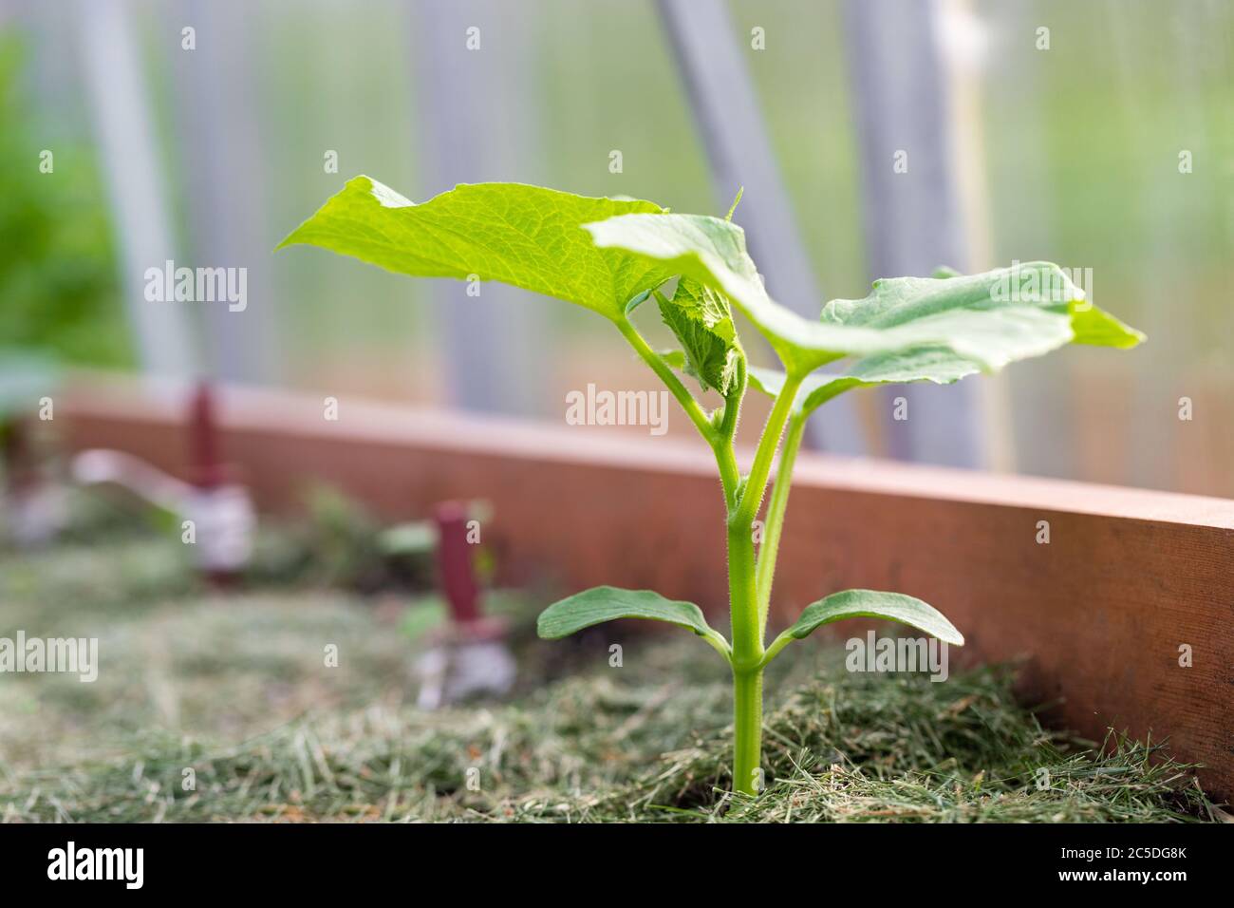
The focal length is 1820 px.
(1) Which is physically bigger? the young plant seen at (711, 356) or the small lower leaf seen at (622, 607)
Solution: young plant
(2) How wide do my fingers need to spread to hold the green stem seen at (745, 657) in mm? A rough figure will do. Digits only.
Solution: 6
(3) At what distance from the camera does the small lower leaf seen at (622, 607) appear in mm? A rough figure will do. Digits only.
Solution: 422
